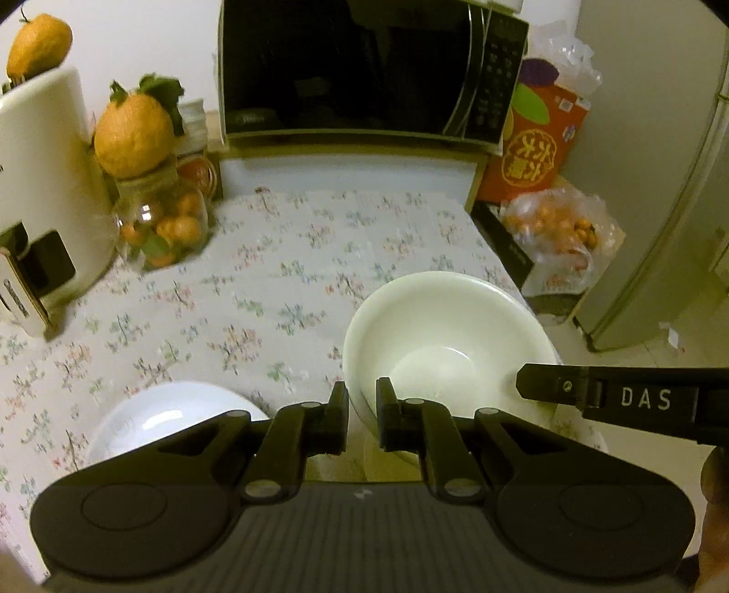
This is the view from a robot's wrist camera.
Question: how about point (239, 217), is it farther than 10 inches from the camera
Answer: yep

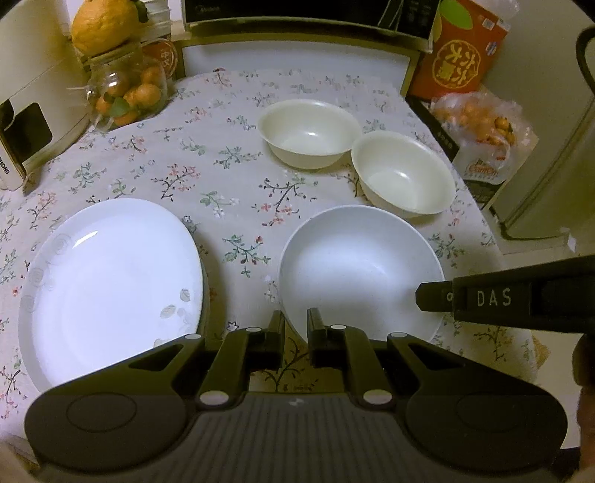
Question: how about point (440, 154), is it farther than 9 inches from the camera
Answer: yep

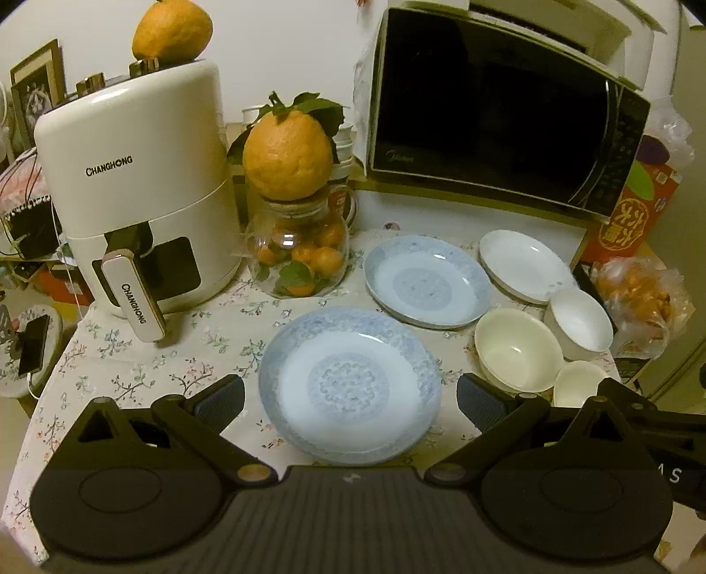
Question: how about point (190, 329), is it farther than 30 inches from the camera
Answer: nope

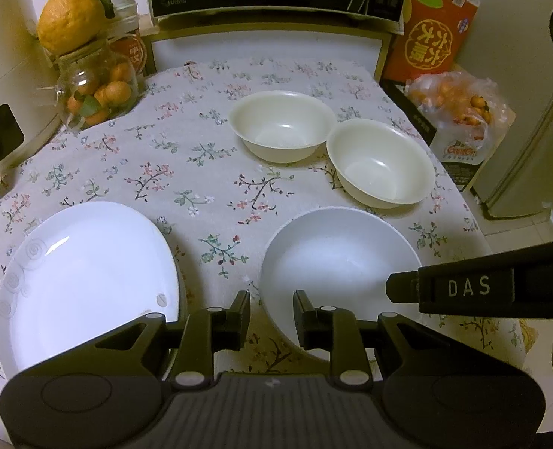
Question: how about point (54, 156), is it farther than 20 inches from the camera
Answer: nope

